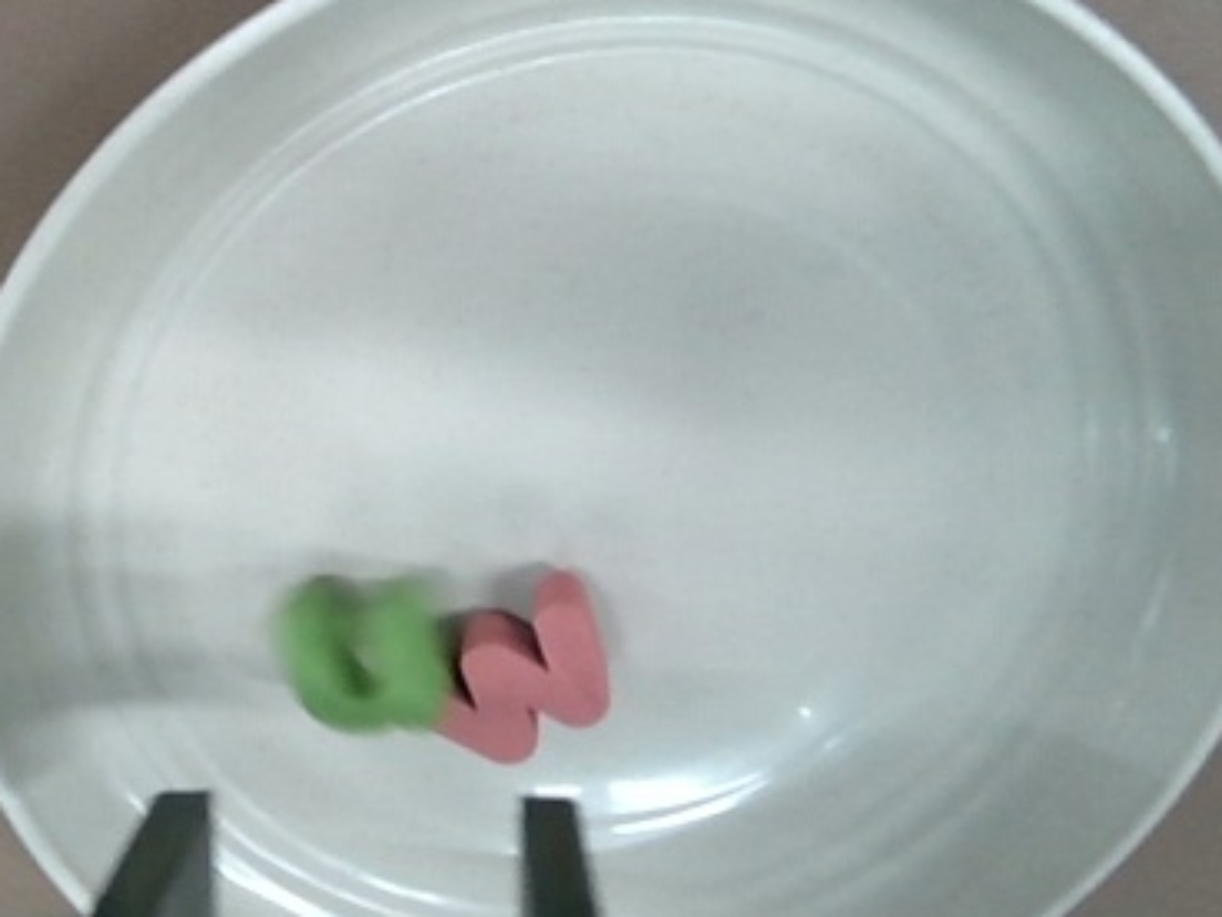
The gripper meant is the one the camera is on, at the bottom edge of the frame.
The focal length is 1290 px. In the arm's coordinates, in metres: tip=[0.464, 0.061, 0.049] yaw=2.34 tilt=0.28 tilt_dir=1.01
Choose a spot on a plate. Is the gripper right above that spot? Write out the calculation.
Plate: at (725, 254)
Spot straight below the gripper: (366, 695)
Error right in the picture ≈ 0.054 m
Error up in the picture ≈ 0.067 m
Picture right, in the arm's axes = (cos(yaw), sin(yaw)) = (cos(2.34), sin(2.34)) = (-0.696, 0.718)
Picture up, in the arm's axes = (-sin(yaw), cos(yaw)) = (-0.718, -0.696)
Move = error right × picture right + error up × picture up = 0.054 × (-0.696, 0.718) + 0.067 × (-0.718, -0.696) = (-0.086, -0.008) m
Goal = tip + move = (0.464, 0.061) + (-0.086, -0.008) = (0.378, 0.053) m
Distance to move = √((-0.086)² + (-0.008)²) = 0.086 m
Lined up (within 0.02 m)? 0.086 ≥ 0.02, so no
